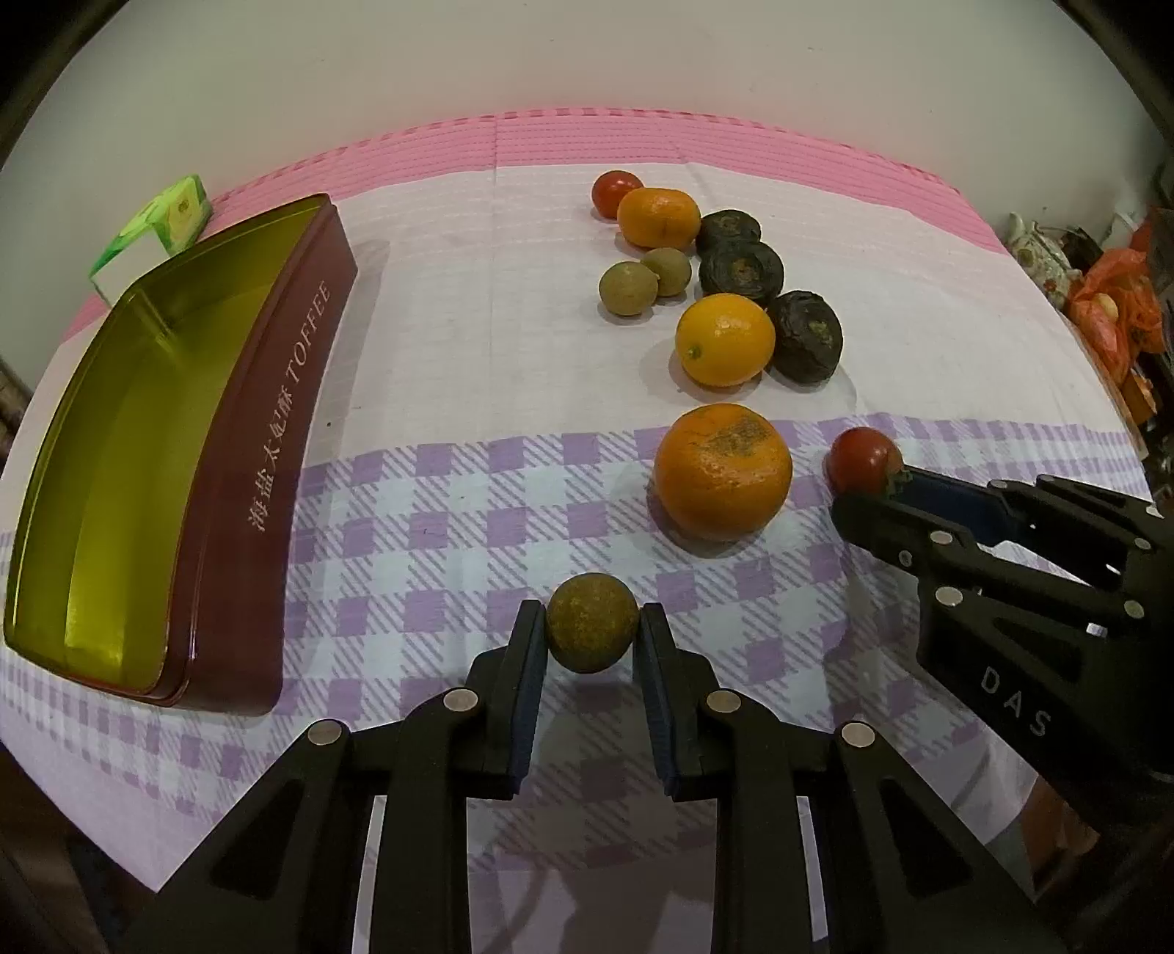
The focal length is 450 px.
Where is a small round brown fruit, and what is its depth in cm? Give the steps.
Pixel: (593, 617)
Edge pixels: (592, 573), (592, 672)
Apparent size = 672 - 573 = 99 px
Physical size ≈ 2.6 cm
Depth = focal length * physical size / apparent size = 450 * 2.6 / 99 = 11.8 cm
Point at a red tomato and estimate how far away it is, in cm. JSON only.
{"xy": [613, 183], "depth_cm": 20.6}
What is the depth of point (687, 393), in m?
0.167
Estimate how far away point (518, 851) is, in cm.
9.5
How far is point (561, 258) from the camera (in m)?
0.205
